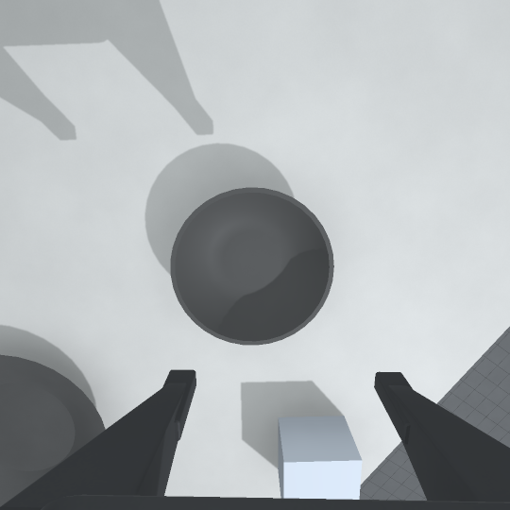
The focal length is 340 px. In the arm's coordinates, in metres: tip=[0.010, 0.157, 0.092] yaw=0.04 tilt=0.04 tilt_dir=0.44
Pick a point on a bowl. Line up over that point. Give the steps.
Bowl: pixel (251, 266)
Spot straight below the gripper: (267, 288)
Error right in the image ≈ -0.011 m
Error up in the image ≈ 0.016 m
Image right, in the arm's axes = (cos(yaw), sin(yaw)) = (cos(0.04), sin(0.04)) = (0.999, 0.040)
Image up, in the arm's axes = (-sin(yaw), cos(yaw)) = (-0.040, 0.999)
Move = error right * image right + error up * image up = -0.011 * (0.999, 0.040) + 0.016 * (-0.040, 0.999) = (-0.012, 0.016) m
Goal = tip + move = (0.010, 0.157) + (-0.012, 0.016) = (-0.002, 0.173) m
Distance to move = sqrt((-0.012)^2 + 0.016^2) = 0.02000 m
Lined up before moving (within 0.02 m)? 0.02000 >= 0.02, so no
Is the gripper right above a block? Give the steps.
Block: pixel (317, 458)
Spot straight below the gripper: (267, 288)
Error right in the image ≈ 0.033 m
Error up in the image ≈ -0.111 m
Image right, in the arm's axes = (cos(yaw), sin(yaw)) = (cos(0.04), sin(0.04)) = (0.999, 0.040)
Image up, in the arm's axes = (-sin(yaw), cos(yaw)) = (-0.040, 0.999)
Move = error right * image right + error up * image up = 0.033 * (0.999, 0.040) + (-0.111) * (-0.040, 0.999) = (0.037, -0.110) m
Goal = tip + move = (0.010, 0.157) + (0.037, -0.110) = (0.047, 0.047) m
Distance to move = sqrt(0.037^2 + (-0.110)^2) = 0.116 m
Lined up (within 0.02 m)? 0.116 >= 0.02, so no
